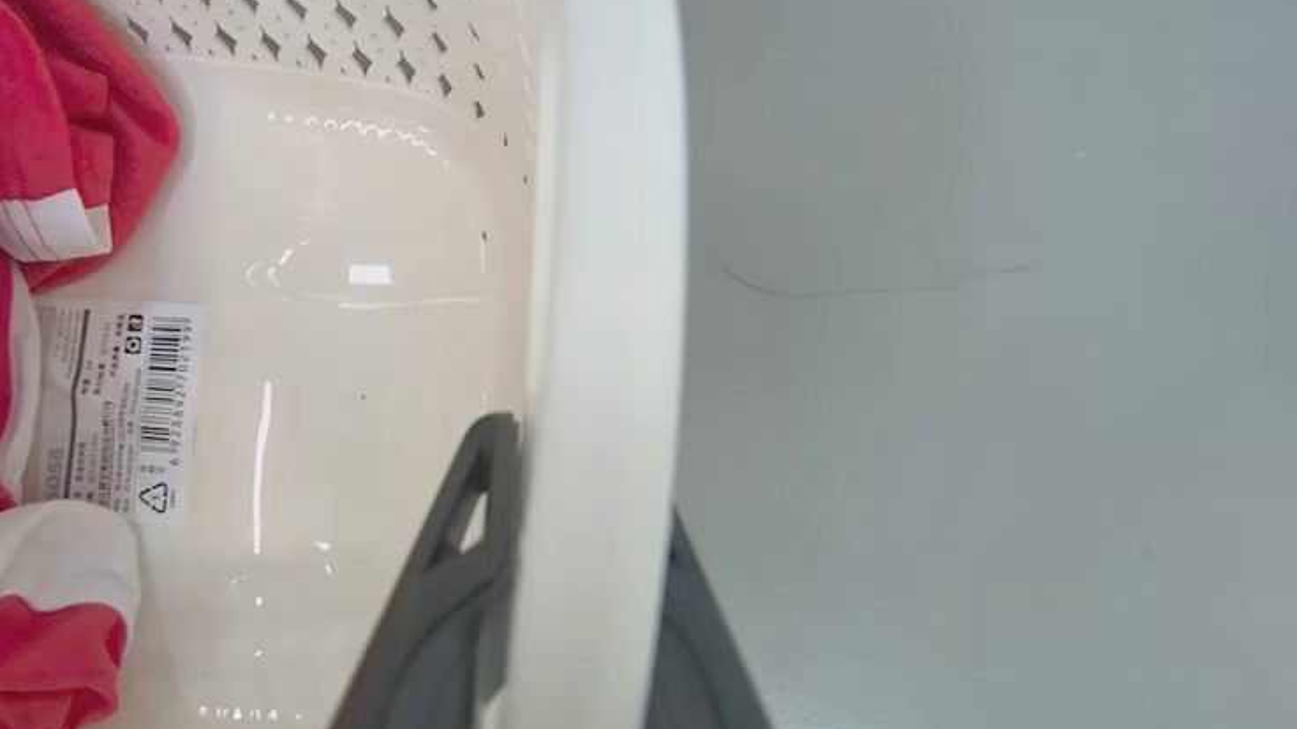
(1) Do you know how wide the barcode label at (122, 412) is, in m? Return JSON.
Solution: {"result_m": 0.039}
